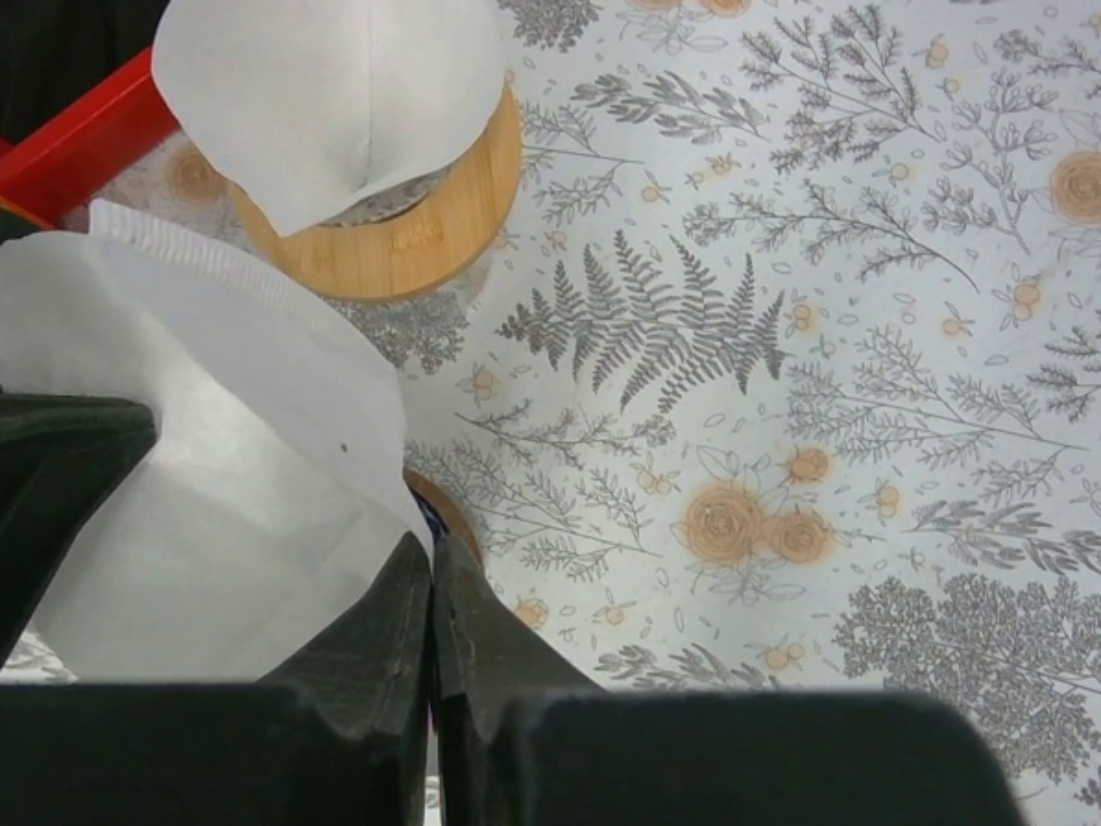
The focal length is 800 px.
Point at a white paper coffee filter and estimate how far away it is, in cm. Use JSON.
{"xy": [329, 93], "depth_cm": 29.4}
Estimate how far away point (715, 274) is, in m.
0.443
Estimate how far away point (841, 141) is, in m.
0.438
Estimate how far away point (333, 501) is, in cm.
16.5
